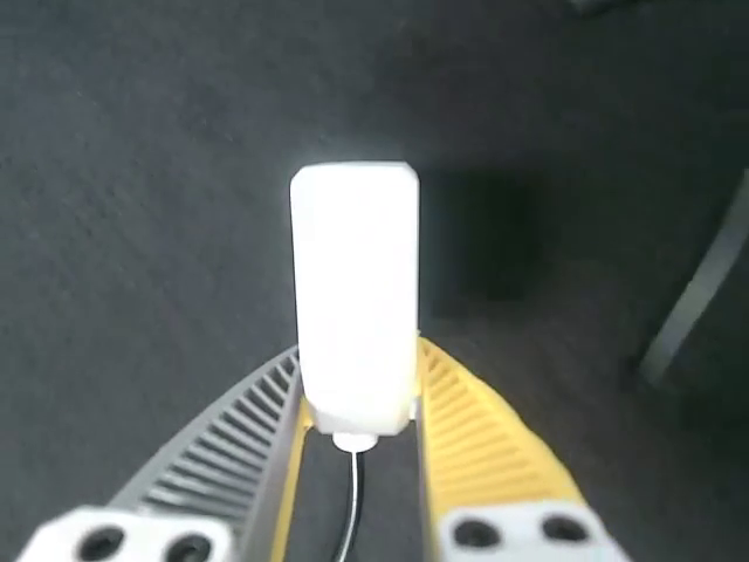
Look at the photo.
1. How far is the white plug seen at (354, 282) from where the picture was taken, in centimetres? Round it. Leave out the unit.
9
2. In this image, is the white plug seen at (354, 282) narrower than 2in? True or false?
True
